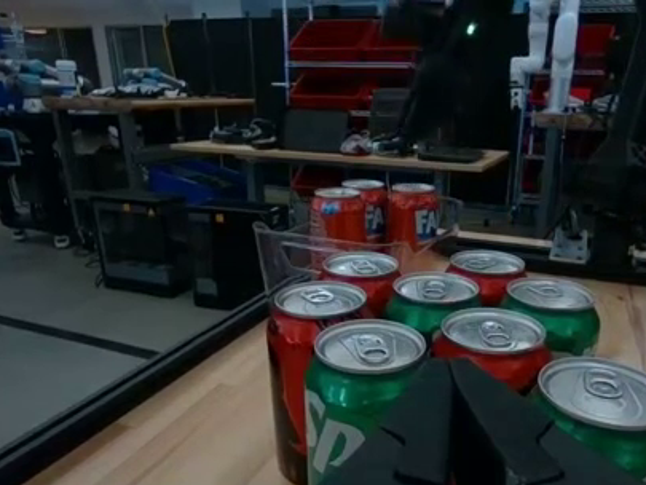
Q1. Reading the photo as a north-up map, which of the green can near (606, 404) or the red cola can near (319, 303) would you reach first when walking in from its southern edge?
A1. the green can

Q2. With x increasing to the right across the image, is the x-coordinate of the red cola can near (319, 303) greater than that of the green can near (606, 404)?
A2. no

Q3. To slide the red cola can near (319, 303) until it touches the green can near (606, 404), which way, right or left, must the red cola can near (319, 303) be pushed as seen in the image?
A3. right

